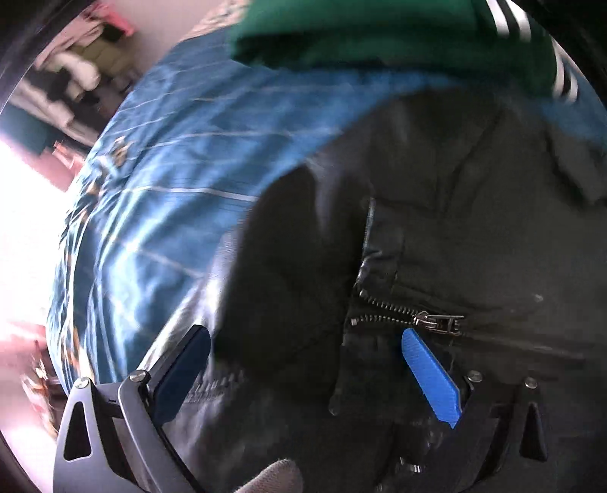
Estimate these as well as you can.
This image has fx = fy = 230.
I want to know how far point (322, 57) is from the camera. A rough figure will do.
It's about 17 centimetres away.
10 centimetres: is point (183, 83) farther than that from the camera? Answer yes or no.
yes
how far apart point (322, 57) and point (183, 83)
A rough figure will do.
They're about 23 centimetres apart.
